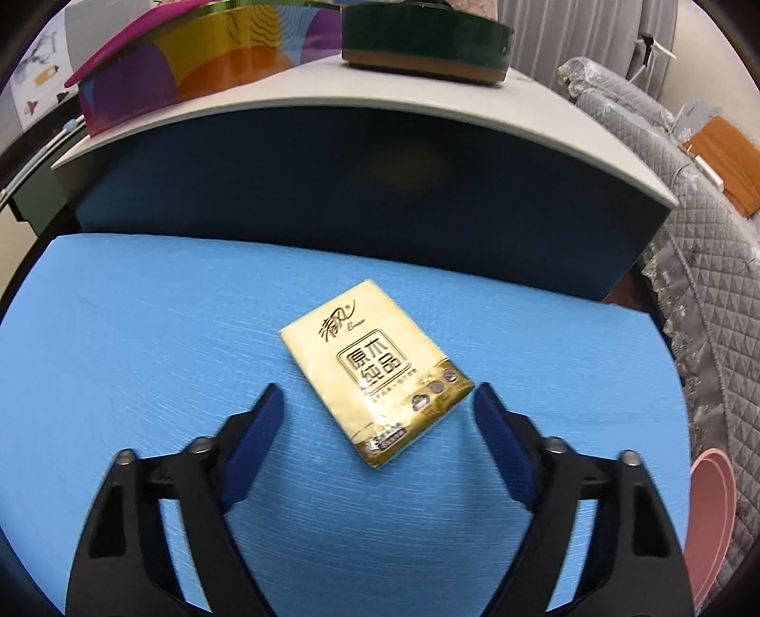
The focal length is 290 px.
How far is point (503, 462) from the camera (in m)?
0.079
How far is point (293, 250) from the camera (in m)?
0.186
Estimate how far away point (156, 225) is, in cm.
19.2
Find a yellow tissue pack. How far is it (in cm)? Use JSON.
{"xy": [384, 380], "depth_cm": 11.1}
